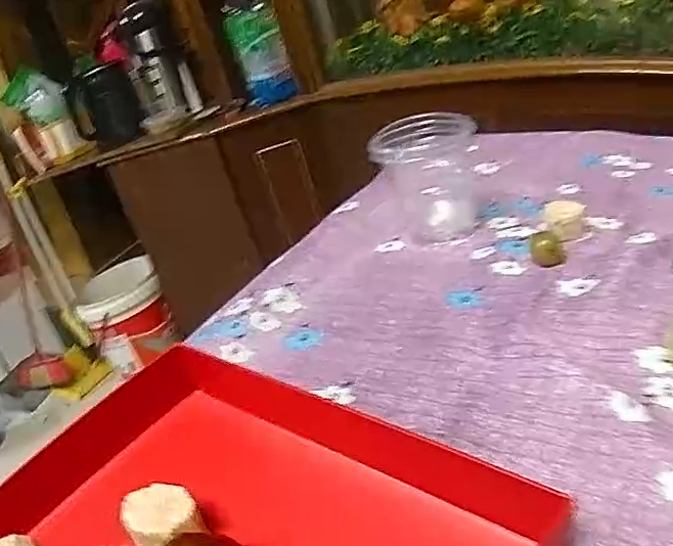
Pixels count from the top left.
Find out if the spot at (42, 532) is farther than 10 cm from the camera yes
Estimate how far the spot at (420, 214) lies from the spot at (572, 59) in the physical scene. 90.5 cm
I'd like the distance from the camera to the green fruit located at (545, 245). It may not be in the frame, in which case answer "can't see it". 39.7 cm
